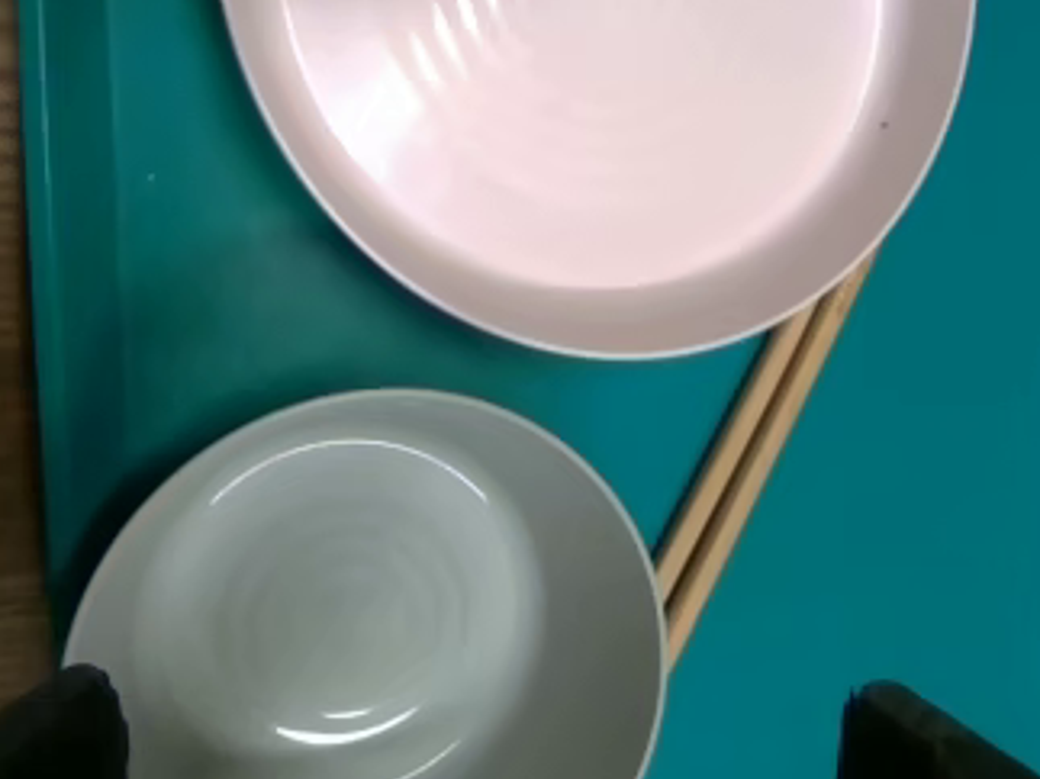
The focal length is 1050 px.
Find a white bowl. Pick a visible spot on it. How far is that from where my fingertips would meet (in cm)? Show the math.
Where the fingertips would meet: pixel (476, 724), depth ≈ 9.5 cm
White bowl: pixel (371, 613), depth ≈ 24.6 cm
Ahead = object depth - fingertip depth = 24.6 - 9.5 = 15.1 cm
Right of the fingertips ≈ -2.6 cm
Down from the fingertips ≈ 2.7 cm
Distance = sqrt(ahead^2 + right^2 + down^2) = sqrt(15.1^2 + (-2.6)^2 + 2.7^2) = 15.6 cm
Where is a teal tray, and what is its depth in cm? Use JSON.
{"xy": [945, 564], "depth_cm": 30.0}
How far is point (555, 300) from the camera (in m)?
0.248
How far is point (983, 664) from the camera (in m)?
0.308
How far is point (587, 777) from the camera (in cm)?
22.6
